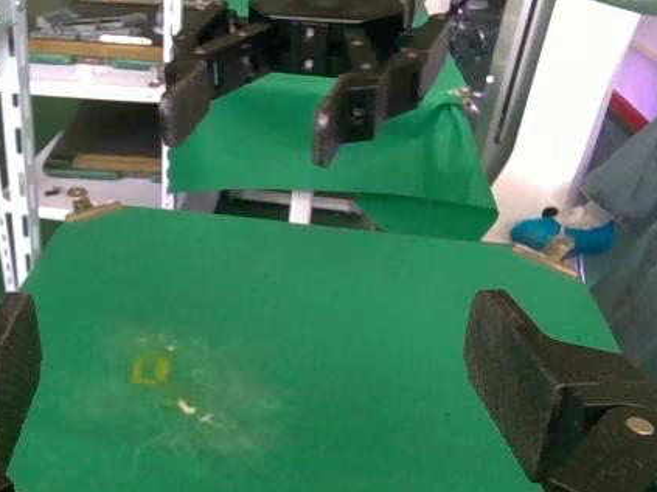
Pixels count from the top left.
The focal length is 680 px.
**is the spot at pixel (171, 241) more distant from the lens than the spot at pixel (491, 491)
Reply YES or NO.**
YES

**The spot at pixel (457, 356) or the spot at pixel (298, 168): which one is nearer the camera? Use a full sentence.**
Of the spot at pixel (457, 356) and the spot at pixel (298, 168), the one in front from the camera's view is the spot at pixel (457, 356).

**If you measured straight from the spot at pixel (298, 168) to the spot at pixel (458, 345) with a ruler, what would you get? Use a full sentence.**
The segment joining the spot at pixel (298, 168) and the spot at pixel (458, 345) has a length of 92.8 centimeters.

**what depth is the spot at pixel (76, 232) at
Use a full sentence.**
In this image, the depth of the spot at pixel (76, 232) is roughly 84.7 centimeters.

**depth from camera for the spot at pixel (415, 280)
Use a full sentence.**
The spot at pixel (415, 280) lies at roughly 89.2 centimeters from the camera.

